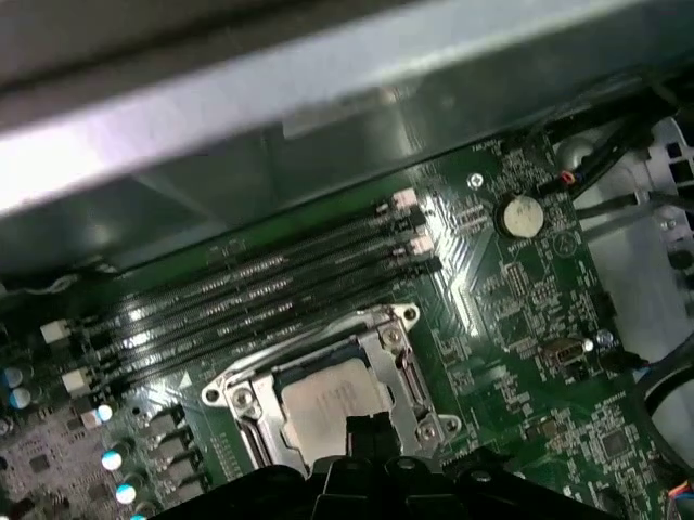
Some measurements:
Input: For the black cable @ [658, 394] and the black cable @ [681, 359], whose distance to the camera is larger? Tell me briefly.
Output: The black cable @ [658, 394] is more distant.
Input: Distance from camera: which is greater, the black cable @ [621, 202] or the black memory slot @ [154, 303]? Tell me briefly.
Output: That would be the black cable.
